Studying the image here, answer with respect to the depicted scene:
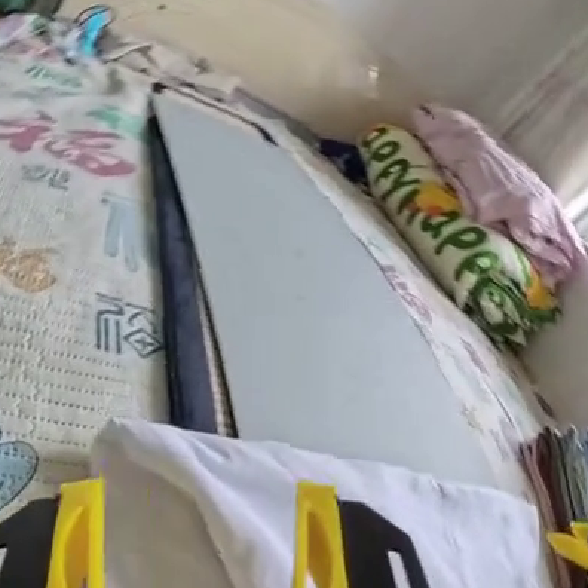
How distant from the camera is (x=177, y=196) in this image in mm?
1041

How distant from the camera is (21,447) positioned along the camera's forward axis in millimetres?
351

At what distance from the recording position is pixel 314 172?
2.646m

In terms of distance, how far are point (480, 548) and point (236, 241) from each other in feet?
2.803

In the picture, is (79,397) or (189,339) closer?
(79,397)

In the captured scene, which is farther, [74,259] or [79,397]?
[74,259]

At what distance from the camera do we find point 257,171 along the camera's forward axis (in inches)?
66.68

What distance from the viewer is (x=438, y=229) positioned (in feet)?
9.081

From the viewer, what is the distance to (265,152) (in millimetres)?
2139

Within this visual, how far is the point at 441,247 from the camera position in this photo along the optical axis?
8.873 ft

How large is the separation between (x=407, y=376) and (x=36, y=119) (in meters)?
1.244

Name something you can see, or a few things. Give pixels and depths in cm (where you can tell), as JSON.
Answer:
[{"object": "grey board", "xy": [297, 297], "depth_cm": 96.2}, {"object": "white short sleeve", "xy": [434, 579]}]

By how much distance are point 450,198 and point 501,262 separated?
576 millimetres

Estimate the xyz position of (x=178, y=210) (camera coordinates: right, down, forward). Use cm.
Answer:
(-25.4, -20.5, 98.1)

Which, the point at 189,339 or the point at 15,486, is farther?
the point at 189,339

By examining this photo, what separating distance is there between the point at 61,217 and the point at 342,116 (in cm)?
361.8

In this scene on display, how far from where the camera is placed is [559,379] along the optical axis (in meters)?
2.845

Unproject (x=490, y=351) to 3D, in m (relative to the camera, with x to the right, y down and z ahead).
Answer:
(1.216, 0.263, 2.523)
